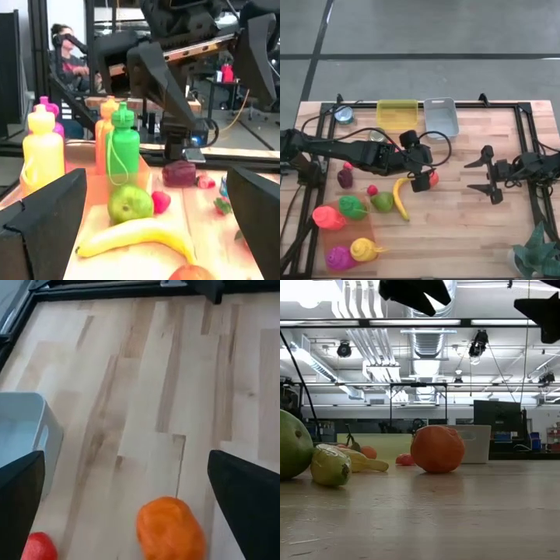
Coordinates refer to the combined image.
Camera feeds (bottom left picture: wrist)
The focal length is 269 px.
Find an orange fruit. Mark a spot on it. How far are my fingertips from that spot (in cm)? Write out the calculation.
Where the fingertips would meet: at (128, 460), depth ≈ 11.0 cm
Orange fruit: at (169, 527), depth ≈ 25.7 cm
Ahead = object depth - fingertip depth = 25.7 - 11.0 = 14.7 cm
Right of the fingertips ≈ 5.3 cm
Down from the fingertips ≈ 9.0 cm
Straight-line distance = √(ahead² + right² + down²) = √(14.7² + 5.3² + 9.0²) = 18.0 cm
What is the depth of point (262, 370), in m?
0.38
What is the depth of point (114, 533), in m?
0.33
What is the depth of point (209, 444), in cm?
34.8
